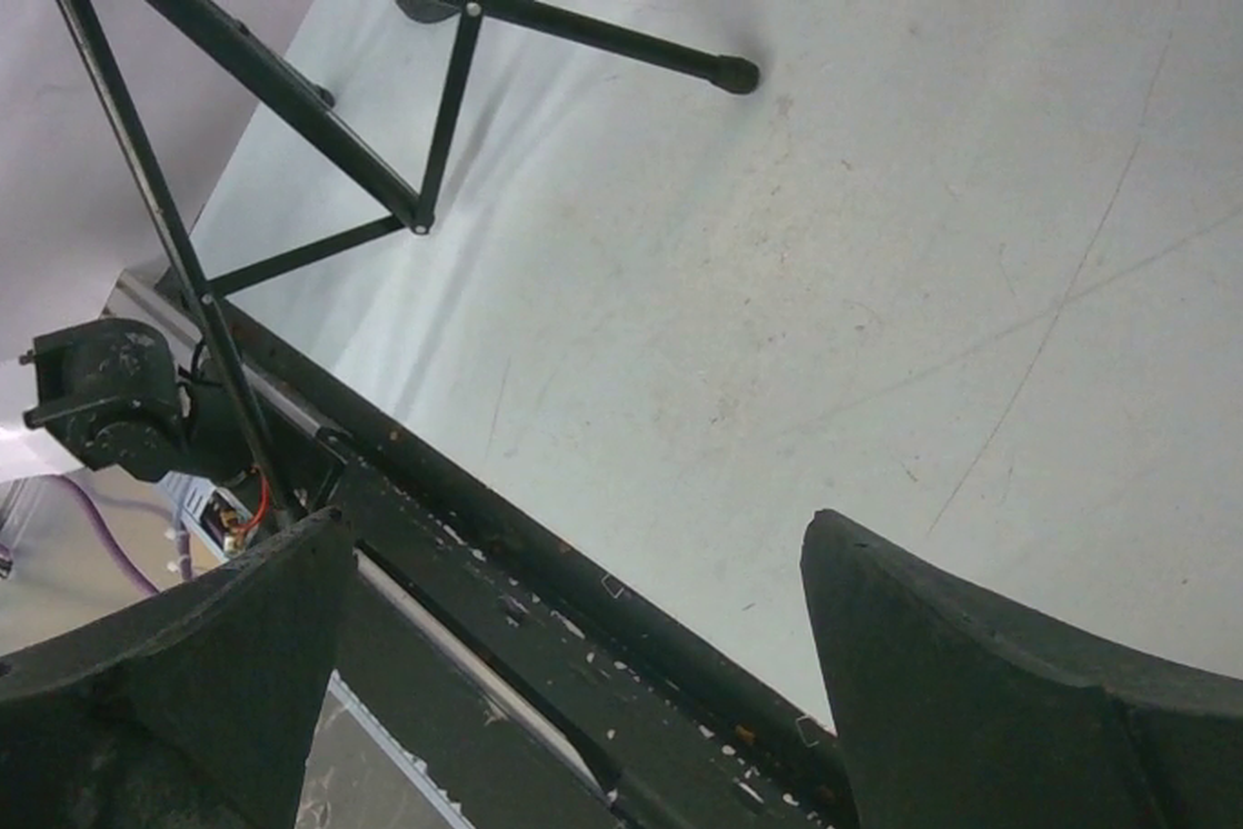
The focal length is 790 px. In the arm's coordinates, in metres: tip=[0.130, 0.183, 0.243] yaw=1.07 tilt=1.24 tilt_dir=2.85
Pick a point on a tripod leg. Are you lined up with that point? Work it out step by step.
Tripod leg: pixel (724, 71)
Spot straight below the gripper: (862, 605)
Error right in the image ≈ -0.042 m
Error up in the image ≈ 0.292 m
Image right, in the arm's axes = (cos(yaw), sin(yaw)) = (cos(1.07), sin(1.07)) = (0.480, 0.877)
Image up, in the arm's axes = (-sin(yaw), cos(yaw)) = (-0.877, 0.480)
Move = error right × image right + error up × image up = -0.042 × (0.480, 0.877) + 0.292 × (-0.877, 0.480) = (-0.276, 0.103) m
New position = tip + move = (0.130, 0.183) + (-0.276, 0.103) = (-0.146, 0.286) m
Distance to move = √((-0.276)² + 0.103²) = 0.295 m
Lined up (within 0.02 m)? 0.295 ≥ 0.02, so no
